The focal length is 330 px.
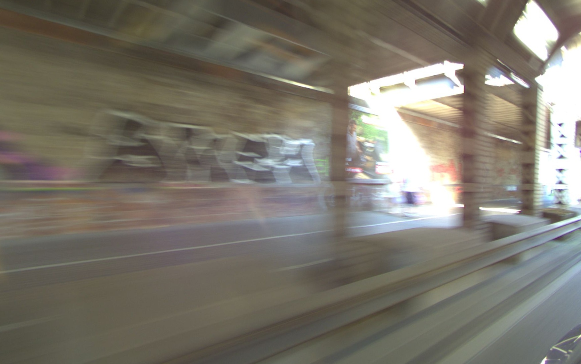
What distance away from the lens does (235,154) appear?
9531 millimetres

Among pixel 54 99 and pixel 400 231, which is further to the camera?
pixel 400 231

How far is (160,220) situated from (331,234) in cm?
413

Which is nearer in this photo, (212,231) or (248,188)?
(212,231)

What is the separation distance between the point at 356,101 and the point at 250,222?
651 cm

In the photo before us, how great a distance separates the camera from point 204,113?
8.93 metres

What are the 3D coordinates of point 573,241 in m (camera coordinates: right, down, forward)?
(6.45, 1.30, 7.38)

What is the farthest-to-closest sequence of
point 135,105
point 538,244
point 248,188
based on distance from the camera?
point 248,188 > point 135,105 > point 538,244

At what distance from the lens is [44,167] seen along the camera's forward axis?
6.77 meters

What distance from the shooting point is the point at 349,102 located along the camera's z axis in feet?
10.3

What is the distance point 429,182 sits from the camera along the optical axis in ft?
54.3

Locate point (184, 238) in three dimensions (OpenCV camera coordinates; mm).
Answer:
(-2197, 1128, 6904)

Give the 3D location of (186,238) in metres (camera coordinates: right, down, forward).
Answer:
(-2.17, 1.13, 6.94)

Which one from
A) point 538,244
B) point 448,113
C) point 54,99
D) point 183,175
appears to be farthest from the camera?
point 448,113

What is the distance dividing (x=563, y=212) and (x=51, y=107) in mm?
11594

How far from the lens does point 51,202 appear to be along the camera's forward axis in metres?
6.73

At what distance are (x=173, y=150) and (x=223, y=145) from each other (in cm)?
142

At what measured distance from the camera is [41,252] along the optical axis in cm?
550

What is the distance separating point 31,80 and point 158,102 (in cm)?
243

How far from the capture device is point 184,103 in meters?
8.56

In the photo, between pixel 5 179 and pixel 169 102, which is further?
pixel 169 102

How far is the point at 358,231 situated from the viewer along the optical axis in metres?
8.14

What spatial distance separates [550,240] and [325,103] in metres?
6.27
